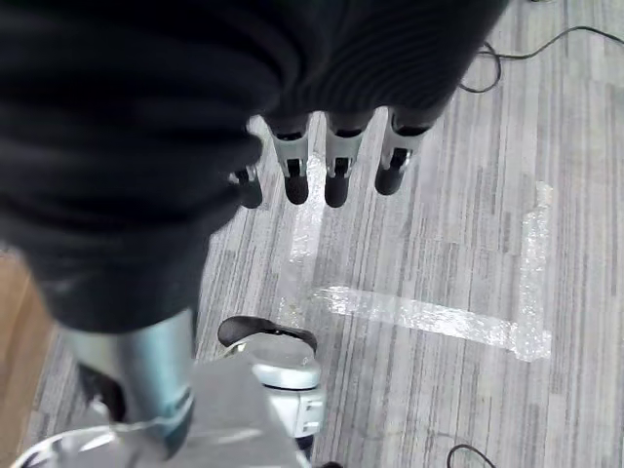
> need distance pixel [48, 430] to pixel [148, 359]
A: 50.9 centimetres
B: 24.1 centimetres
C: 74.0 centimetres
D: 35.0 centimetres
C: 74.0 centimetres
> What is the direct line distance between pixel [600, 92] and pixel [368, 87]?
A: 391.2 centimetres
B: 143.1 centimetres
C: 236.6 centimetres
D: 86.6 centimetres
D: 86.6 centimetres
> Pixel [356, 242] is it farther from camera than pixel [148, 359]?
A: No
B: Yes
B: Yes
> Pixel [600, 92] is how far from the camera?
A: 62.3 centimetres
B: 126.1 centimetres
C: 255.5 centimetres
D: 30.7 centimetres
A: 62.3 centimetres
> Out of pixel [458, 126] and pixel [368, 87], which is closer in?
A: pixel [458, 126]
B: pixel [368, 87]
B: pixel [368, 87]
